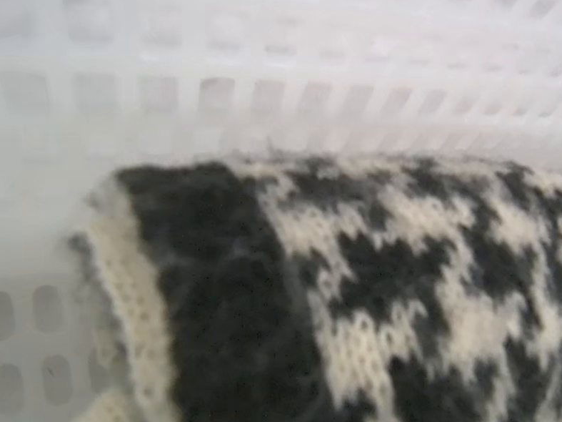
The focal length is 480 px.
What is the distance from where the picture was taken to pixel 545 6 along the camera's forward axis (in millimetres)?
93

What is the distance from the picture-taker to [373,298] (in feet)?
0.219

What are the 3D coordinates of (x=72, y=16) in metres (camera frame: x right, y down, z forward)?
(-0.029, -0.025, 0.076)

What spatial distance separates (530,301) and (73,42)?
3.44 inches

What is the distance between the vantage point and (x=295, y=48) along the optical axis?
0.088 meters

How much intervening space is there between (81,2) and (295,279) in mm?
48

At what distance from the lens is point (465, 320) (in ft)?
0.240

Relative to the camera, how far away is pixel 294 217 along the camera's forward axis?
0.069 m

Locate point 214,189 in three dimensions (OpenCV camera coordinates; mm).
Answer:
(-9, -2, 69)

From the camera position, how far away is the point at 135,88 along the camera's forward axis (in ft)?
0.284

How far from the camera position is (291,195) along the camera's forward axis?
0.072 metres

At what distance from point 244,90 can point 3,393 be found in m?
0.076

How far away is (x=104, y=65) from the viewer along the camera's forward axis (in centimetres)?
8.3

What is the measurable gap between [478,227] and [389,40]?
0.036 m

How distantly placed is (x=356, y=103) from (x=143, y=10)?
0.144 ft

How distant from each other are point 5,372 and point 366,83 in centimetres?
9.2

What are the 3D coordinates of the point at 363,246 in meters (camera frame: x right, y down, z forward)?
(0.012, 0.005, 0.070)

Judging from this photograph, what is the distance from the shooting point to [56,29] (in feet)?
0.252
